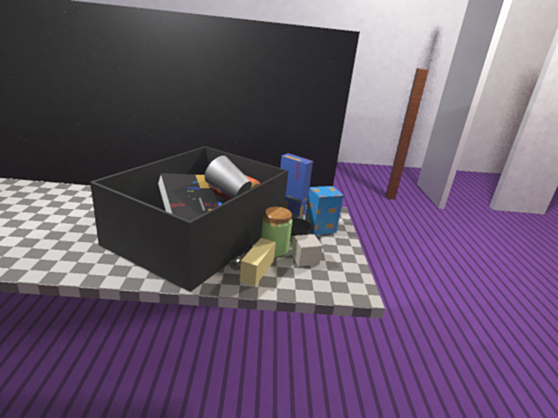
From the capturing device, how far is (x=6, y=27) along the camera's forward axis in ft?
4.341

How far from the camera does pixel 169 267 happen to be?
2.669 feet

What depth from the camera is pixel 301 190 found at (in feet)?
3.739

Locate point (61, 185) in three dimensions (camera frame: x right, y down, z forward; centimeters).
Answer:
(-70.5, -7.8, 121.5)

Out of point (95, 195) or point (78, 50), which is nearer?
point (95, 195)

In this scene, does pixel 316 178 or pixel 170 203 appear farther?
pixel 316 178

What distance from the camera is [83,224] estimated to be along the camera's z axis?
1.012 metres

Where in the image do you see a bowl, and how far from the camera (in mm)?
(300, 226), 1104 mm

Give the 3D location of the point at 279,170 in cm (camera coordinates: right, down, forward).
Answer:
(0.1, -11.0, 105.8)

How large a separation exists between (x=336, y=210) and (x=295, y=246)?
0.643 feet

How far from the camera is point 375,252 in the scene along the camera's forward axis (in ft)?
7.276

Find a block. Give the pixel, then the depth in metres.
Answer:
(257,261), 0.835 metres

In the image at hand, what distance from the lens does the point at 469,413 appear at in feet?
4.287

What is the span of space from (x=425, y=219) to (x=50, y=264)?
2.413 m

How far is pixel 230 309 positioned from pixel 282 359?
34.1cm

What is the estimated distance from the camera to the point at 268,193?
3.225ft

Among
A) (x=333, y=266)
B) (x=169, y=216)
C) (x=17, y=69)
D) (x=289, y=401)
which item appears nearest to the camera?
(x=169, y=216)

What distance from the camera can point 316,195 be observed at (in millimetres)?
1044

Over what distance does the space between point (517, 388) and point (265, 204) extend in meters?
1.247

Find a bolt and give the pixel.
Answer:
[236, 259]

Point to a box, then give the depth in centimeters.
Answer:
(296,183), 114.2 centimeters
